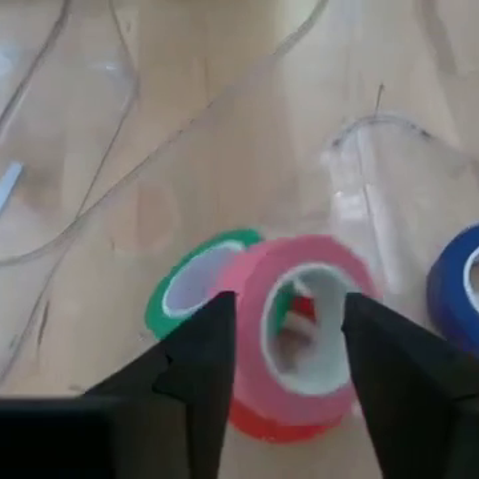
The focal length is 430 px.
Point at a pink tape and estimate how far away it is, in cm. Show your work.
Position in the image: (304, 397)
Edges: (289, 240), (316, 423)
Span in pixels = sqrt((316 - 289)**2 + (423 - 240)**2) = 185 px
Real span ~ 5.9 cm
Distance = focal length * real span / span in pixels = 430 * 5.9 / 185 = 13.7 cm
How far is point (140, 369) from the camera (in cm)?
6.7
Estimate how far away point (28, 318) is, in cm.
23.0
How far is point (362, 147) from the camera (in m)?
0.247
